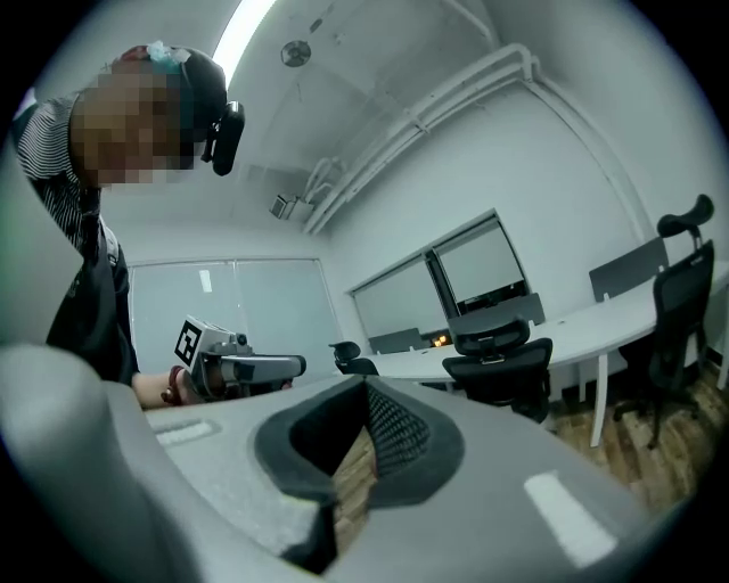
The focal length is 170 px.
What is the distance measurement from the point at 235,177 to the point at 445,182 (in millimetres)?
2872

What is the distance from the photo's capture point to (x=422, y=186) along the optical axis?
1626 millimetres

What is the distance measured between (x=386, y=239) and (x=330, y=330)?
1.408 m

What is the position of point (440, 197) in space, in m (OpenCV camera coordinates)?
(0.745, -0.922, 1.517)

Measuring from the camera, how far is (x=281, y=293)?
6.614 feet

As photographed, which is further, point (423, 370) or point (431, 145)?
point (431, 145)

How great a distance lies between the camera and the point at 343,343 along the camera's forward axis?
54.08 inches

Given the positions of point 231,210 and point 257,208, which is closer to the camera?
point 231,210

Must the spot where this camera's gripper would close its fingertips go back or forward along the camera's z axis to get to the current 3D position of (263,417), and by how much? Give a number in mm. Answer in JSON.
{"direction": "back", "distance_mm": 46}

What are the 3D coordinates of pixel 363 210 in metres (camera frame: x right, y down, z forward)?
(-0.025, -1.092, 2.223)

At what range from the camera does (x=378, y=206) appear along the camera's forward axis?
2.052 metres

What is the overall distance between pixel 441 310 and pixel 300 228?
231.1 cm

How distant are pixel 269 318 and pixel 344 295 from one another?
3.816 ft

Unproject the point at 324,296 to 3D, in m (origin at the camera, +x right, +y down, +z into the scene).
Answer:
(-0.597, 0.101, 2.409)

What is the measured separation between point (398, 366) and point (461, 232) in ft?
4.800

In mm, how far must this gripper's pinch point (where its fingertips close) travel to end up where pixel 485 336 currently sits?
684

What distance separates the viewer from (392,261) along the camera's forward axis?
1.991 m

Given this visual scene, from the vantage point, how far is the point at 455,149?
132.0 cm

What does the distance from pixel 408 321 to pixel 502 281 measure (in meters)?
1.149

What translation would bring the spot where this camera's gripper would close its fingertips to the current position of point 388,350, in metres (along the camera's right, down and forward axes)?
(0.301, 0.715, 1.984)

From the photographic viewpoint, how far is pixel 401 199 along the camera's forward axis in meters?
1.817

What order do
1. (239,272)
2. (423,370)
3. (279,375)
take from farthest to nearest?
(239,272) → (423,370) → (279,375)

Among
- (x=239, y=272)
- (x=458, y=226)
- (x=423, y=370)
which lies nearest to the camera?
(x=423, y=370)

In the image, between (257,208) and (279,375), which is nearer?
(279,375)

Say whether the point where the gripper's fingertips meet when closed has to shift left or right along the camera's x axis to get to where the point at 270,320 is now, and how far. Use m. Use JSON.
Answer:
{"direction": "left", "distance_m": 1.094}

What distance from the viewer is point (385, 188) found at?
6.394ft

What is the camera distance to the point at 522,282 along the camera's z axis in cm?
124.2
